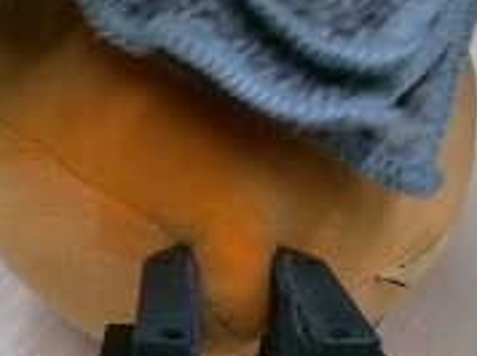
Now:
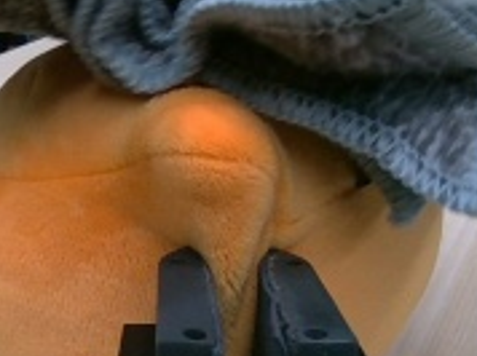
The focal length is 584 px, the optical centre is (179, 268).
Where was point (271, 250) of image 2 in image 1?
moved
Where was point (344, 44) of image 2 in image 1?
moved
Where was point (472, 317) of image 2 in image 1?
out of view
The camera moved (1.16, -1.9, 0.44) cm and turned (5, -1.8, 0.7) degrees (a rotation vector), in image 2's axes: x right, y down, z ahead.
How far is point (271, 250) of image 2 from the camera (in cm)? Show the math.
Same point in image 1: it moved, so can't triangulate
Estimated depth ≈ 10.4 cm
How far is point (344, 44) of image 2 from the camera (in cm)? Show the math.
Same point in image 1: it moved, so can't triangulate
Estimated depth ≈ 8.2 cm
